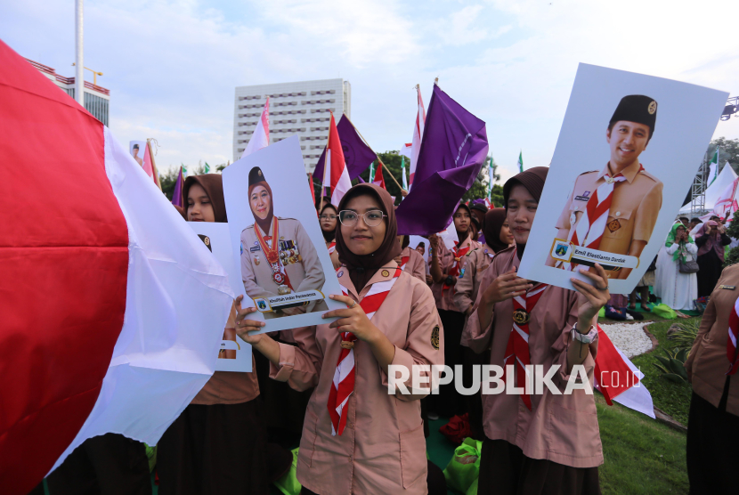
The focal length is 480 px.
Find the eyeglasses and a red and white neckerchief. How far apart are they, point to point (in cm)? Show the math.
Eyeglasses: pixel (367, 216), depth ~ 125.7 cm
Red and white neckerchief: pixel (347, 355), depth ~ 120.1 cm
Offset across the image ~ 35.1 cm
Depth offset = 125.7 - 120.1 = 5.6 cm
Straight-line distance = sqrt(offset across the image**2 + depth offset**2) = sqrt(35.1**2 + 5.6**2) = 35.5 cm
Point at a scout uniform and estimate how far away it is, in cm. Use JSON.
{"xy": [548, 409], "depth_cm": 122.1}
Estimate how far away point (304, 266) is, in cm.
104.9
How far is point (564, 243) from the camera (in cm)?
103.4
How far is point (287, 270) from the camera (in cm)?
105.3
